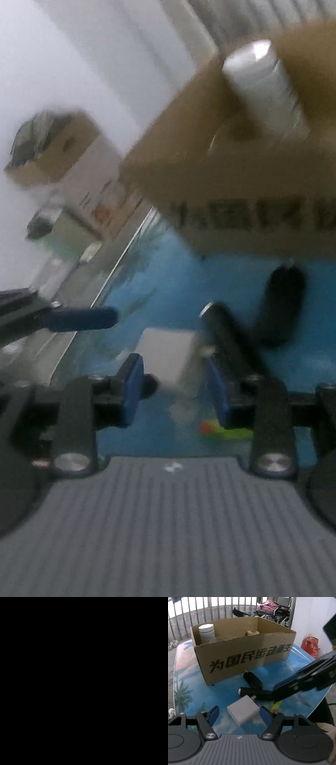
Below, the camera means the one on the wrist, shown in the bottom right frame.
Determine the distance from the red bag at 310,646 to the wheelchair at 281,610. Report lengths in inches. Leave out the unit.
31.7
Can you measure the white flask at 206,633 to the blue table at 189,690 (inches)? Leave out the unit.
7.4
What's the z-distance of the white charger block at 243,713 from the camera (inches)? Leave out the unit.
6.6
